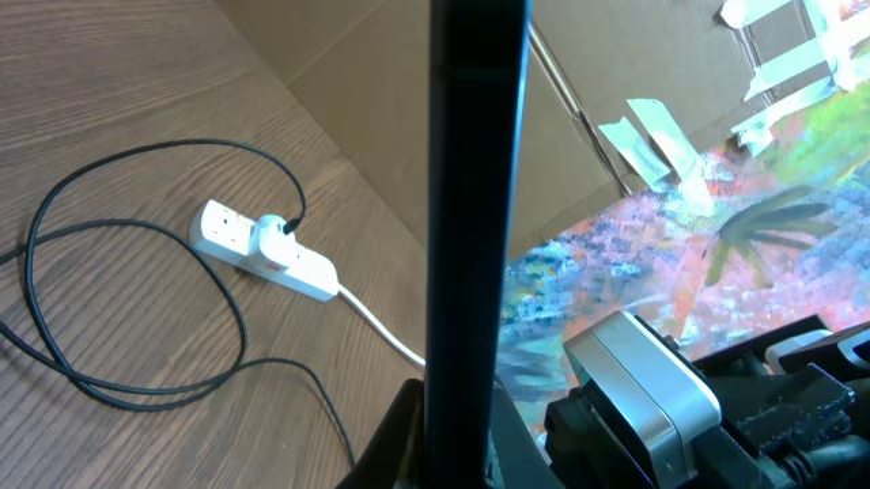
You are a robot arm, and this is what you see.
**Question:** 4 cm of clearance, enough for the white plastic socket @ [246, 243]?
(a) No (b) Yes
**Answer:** (a) No

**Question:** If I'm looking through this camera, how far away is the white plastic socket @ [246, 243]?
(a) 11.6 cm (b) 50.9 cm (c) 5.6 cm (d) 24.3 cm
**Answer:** (b) 50.9 cm

